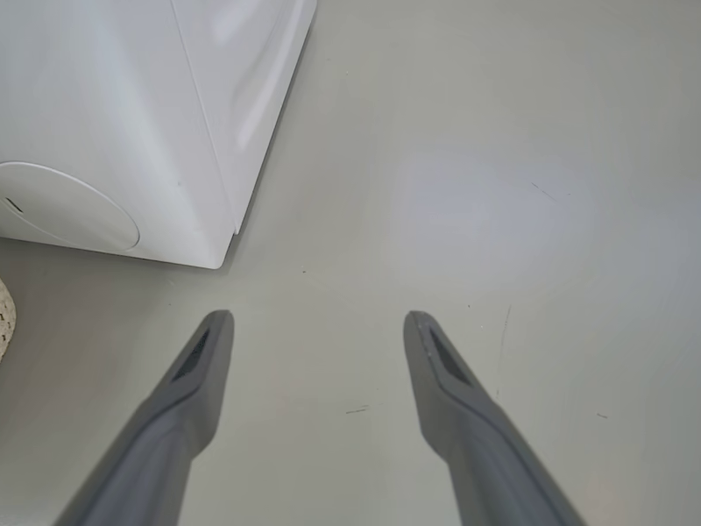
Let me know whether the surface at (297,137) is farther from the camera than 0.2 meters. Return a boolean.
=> True
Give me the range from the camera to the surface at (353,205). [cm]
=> 40.8 centimeters
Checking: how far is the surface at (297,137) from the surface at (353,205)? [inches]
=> 4.3 inches
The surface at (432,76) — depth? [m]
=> 0.513 meters
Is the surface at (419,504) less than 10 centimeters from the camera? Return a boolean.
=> False
